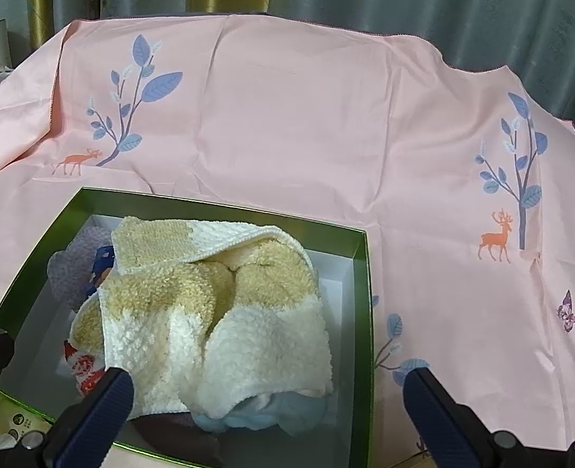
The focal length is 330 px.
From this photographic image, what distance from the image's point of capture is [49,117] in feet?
1.329

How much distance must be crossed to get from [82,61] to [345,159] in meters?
0.441

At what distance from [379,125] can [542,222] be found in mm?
267

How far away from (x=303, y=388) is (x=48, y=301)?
239mm

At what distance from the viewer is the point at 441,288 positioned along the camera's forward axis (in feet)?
1.086

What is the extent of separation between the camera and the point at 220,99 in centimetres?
40.8

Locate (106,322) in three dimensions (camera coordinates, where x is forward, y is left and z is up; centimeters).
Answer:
(13.2, 8.5, -4.0)

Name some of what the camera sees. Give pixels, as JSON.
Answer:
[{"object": "light blue plush", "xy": [270, 416]}]

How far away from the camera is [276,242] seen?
0.671 ft

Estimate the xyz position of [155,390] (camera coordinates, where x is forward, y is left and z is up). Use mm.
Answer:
(144, 69, -79)

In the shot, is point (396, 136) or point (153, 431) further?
point (396, 136)

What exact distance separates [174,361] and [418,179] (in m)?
0.377

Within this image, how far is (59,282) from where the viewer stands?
0.209m

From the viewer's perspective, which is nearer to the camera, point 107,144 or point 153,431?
point 153,431

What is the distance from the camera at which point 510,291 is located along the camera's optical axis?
33.9 centimetres

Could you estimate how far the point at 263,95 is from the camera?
0.404 metres

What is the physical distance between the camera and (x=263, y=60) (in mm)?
396

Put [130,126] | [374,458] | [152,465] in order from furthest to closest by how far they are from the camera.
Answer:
1. [130,126]
2. [374,458]
3. [152,465]
